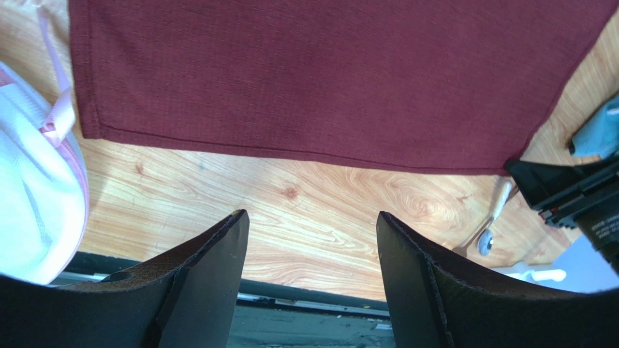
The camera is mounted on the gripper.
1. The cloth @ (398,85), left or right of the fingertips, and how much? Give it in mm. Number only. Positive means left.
-78
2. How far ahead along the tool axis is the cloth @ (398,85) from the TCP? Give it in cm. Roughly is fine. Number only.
17
